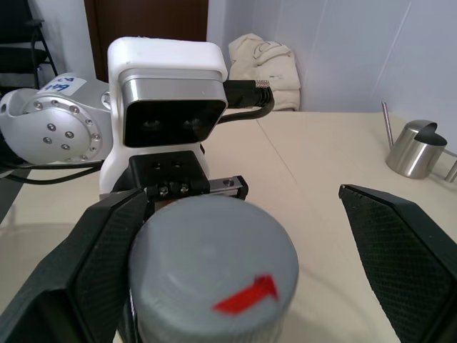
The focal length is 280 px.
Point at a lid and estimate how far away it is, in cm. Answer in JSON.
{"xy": [213, 271], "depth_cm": 6.9}
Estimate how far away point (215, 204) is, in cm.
8.9
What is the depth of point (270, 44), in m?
1.169
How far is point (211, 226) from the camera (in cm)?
8.1
